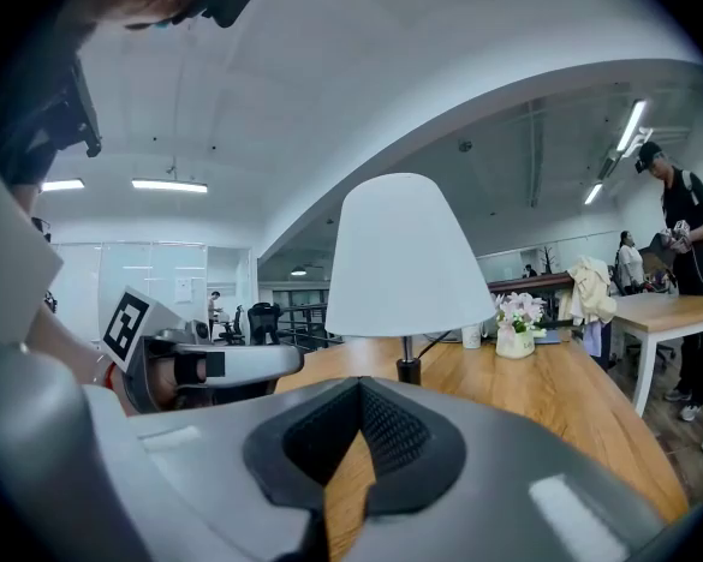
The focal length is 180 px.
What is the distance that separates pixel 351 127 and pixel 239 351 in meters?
2.173

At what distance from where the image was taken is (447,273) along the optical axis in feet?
0.464

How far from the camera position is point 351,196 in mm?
198

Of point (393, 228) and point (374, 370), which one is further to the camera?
point (374, 370)

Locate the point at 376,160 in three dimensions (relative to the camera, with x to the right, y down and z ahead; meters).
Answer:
(0.192, -0.972, 1.303)

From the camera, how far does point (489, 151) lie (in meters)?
1.699

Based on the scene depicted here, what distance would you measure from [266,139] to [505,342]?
3151 mm

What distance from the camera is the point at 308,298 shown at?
4324mm

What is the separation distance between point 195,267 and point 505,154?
5.332 metres

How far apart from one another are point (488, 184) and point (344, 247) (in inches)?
136.00

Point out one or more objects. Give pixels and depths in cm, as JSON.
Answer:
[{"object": "lamp", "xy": [405, 263], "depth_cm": 14.9}]

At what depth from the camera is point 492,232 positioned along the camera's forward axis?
3.381 m

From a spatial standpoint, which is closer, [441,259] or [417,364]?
[441,259]

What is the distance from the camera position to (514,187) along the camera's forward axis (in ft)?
7.432

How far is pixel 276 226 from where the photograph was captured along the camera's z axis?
9.043ft

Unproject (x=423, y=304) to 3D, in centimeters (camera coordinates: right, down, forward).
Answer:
(5.6, 1.8, 13.4)

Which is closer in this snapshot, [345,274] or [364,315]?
[364,315]

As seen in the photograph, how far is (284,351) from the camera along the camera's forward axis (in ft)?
0.434
